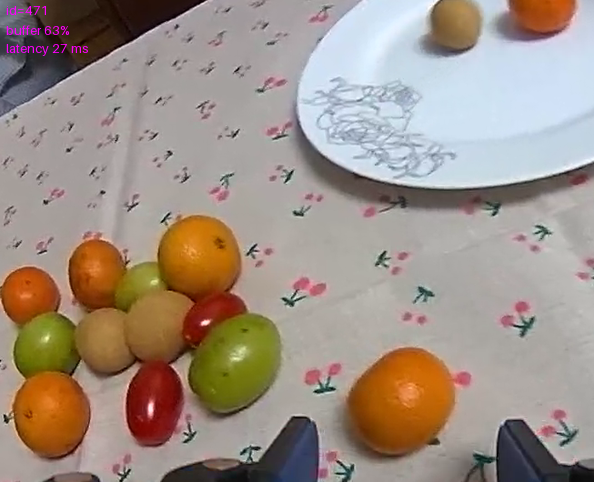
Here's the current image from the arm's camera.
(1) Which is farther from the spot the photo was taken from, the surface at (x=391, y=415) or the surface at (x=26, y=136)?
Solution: the surface at (x=26, y=136)
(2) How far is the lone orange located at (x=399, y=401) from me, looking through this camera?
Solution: 0.179 meters
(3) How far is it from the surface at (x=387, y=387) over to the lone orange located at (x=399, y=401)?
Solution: 0.005 meters
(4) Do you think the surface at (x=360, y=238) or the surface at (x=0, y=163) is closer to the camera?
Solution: the surface at (x=360, y=238)
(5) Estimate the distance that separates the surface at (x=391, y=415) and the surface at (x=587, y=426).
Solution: 0.055 meters
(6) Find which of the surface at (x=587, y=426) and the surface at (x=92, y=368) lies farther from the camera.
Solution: the surface at (x=92, y=368)
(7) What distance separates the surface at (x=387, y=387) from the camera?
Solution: 0.182 meters
